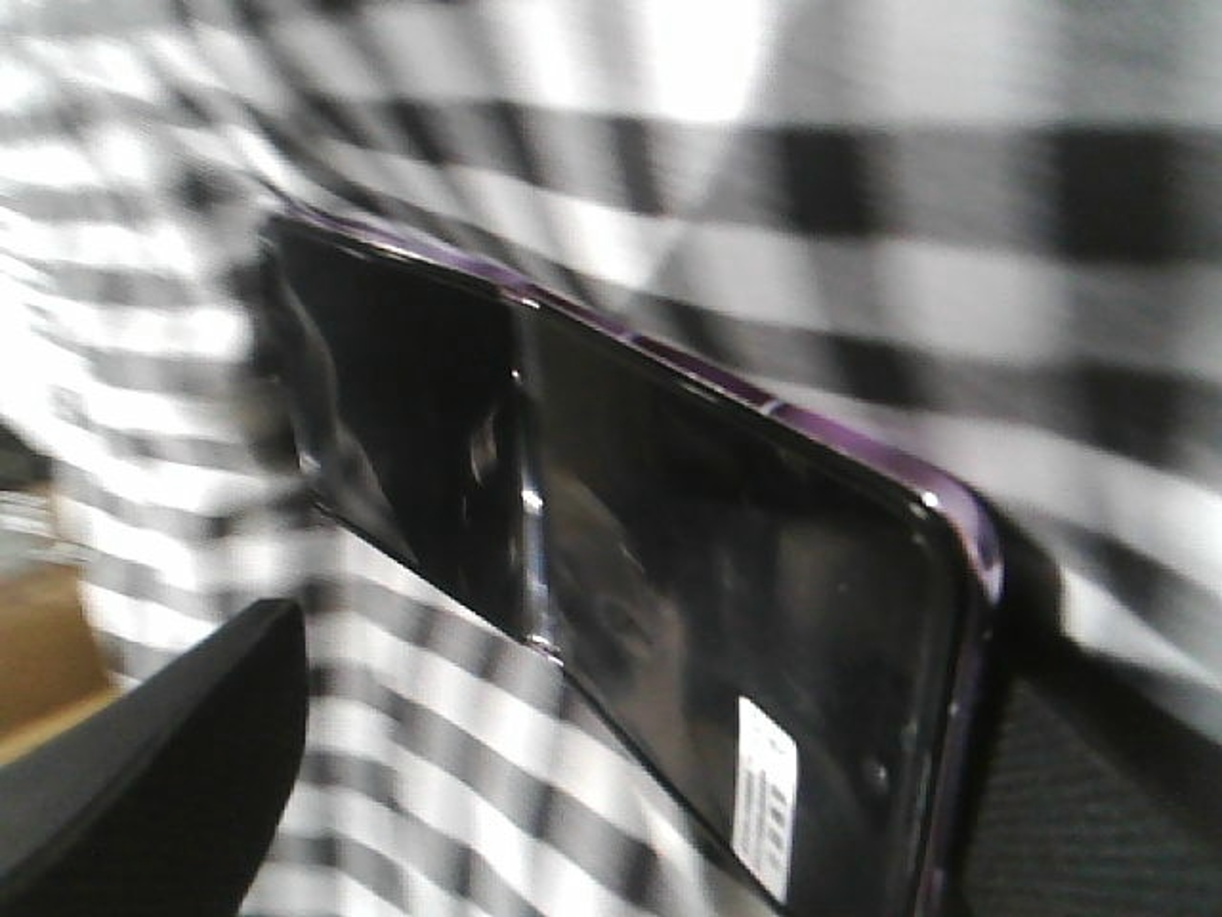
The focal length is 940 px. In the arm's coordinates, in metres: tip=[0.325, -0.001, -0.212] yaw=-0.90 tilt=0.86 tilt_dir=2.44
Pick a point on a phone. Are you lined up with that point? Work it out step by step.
Phone: pixel (631, 575)
Where the gripper would land if it went straight down: (657, 638)
Offset right in the picture ≈ -0.006 m
Offset up in the picture ≈ 0.007 m
Picture right, in the arm's axes = (cos(yaw), sin(yaw)) = (cos(-0.90), sin(-0.90)) = (0.622, -0.783)
Picture up, in the arm's axes = (-sin(yaw), cos(yaw)) = (0.783, 0.622)
Move = offset right * picture right + offset up * picture up = -0.006 * (0.622, -0.783) + 0.007 * (0.783, 0.622) = (0.002, 0.009) m
Goal = tip + move = (0.325, -0.001) + (0.002, 0.009) = (0.327, 0.008) m
Length of the move = sqrt(0.002^2 + 0.009^2) = 0.009 m
Lined up (within 0.02 m)? 0.009 < 0.02, so yes
